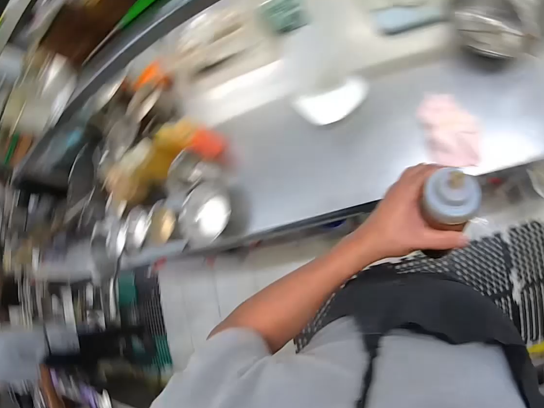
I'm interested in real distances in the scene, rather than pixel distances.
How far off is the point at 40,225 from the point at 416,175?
246.5 cm

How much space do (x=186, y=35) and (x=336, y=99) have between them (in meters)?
0.631

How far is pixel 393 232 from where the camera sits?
13.20 inches

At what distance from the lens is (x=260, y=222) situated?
2.716 feet

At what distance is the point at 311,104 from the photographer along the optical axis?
2.260 feet

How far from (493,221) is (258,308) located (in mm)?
1320

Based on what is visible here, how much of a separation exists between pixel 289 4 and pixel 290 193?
616 mm

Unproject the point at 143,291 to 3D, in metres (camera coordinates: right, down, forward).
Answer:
(-0.979, 0.643, 2.037)

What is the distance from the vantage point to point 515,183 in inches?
36.95

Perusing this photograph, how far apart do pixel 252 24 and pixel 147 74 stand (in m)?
0.416

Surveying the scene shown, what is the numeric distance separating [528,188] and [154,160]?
1.472 metres

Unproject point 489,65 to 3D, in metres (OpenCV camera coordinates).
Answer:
(0.536, -0.358, 0.541)

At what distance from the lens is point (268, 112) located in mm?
827

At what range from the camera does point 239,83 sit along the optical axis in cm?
87.4

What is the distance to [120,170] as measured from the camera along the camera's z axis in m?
0.811

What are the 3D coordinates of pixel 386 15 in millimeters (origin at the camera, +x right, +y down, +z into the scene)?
(303, -525, 658)

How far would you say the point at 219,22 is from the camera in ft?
2.901

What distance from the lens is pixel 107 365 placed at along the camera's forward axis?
6.226ft

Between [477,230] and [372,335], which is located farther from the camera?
[477,230]
